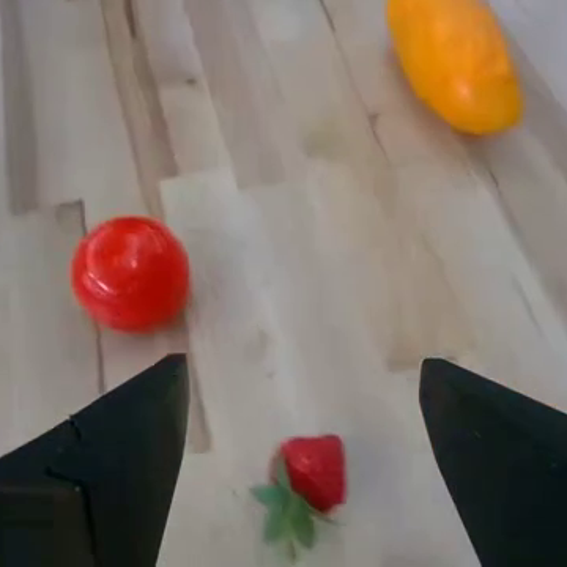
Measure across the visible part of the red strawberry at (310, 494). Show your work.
True size ≈ 2.7 cm
Endpoints: (272, 469), (333, 509)
Size in the image = √((333 − 272)² + (509 − 469)²) = 73 px
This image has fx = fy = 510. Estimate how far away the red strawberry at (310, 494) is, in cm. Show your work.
Depth = focal length × true size / size in the image = 510 × 2.7 / 73 = 18.9 cm
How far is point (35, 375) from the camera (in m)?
0.246
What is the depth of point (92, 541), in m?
0.060
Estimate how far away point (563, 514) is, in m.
0.064
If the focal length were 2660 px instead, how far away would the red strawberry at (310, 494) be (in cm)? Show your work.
Depth = focal length × true size / size in the image = 2660 × 2.7 / 73 = 98.4 cm
